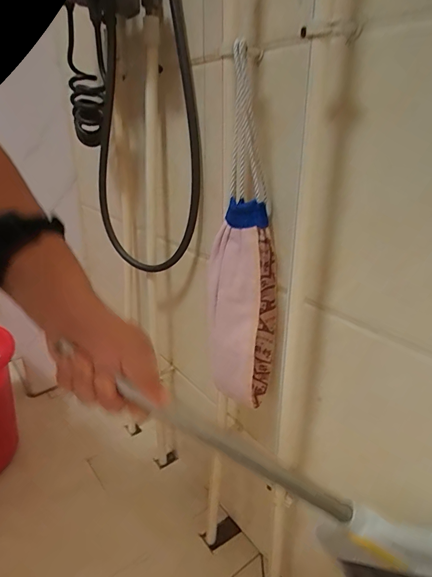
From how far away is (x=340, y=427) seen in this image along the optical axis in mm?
505

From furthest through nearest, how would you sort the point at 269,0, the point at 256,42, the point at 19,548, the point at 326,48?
the point at 19,548 → the point at 256,42 → the point at 269,0 → the point at 326,48

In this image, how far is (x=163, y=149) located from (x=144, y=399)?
51.3 centimetres

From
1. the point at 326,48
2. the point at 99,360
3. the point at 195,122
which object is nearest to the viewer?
the point at 99,360

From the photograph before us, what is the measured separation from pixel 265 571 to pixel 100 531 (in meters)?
0.368

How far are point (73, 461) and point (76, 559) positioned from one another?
25.6cm

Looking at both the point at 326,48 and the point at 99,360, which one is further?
the point at 326,48

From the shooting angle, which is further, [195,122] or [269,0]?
[195,122]

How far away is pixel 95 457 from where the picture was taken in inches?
39.71

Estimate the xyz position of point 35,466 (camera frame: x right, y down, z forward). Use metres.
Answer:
(-0.481, 0.474, 1.008)

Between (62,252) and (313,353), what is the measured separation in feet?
1.128

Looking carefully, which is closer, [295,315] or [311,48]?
[311,48]

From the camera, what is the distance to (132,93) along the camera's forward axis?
772 millimetres

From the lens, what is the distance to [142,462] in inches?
38.65

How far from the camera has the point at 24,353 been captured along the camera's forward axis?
3.944 feet

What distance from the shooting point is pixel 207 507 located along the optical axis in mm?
846

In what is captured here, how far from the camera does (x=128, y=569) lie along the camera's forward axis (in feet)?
2.487

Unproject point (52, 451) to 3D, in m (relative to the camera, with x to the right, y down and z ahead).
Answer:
(-0.453, 0.450, 1.050)

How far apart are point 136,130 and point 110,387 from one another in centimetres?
61.4

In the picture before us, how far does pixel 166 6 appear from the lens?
59.6cm

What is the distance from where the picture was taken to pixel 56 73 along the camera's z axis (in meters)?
1.039

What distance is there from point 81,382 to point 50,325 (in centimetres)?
5.4

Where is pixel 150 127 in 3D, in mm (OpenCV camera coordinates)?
(-119, -291, 687)
